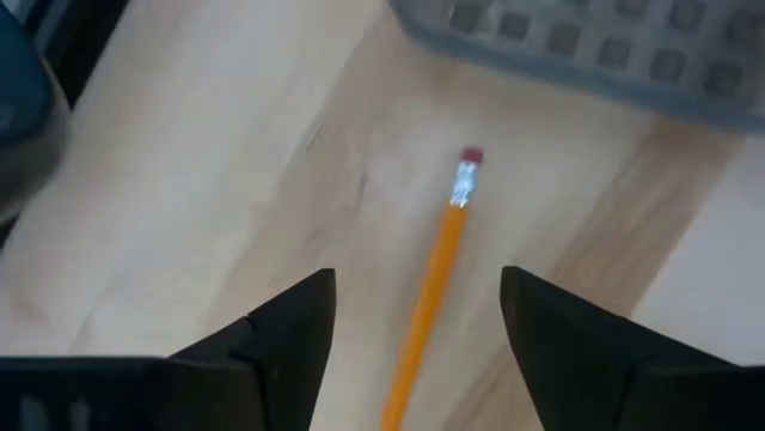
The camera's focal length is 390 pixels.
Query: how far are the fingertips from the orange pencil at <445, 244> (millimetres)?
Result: approximately 35 millimetres
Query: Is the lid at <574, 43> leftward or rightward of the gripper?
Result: right
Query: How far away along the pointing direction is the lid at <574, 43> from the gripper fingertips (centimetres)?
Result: approximately 4.6 centimetres
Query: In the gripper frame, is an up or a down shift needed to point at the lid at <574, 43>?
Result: up
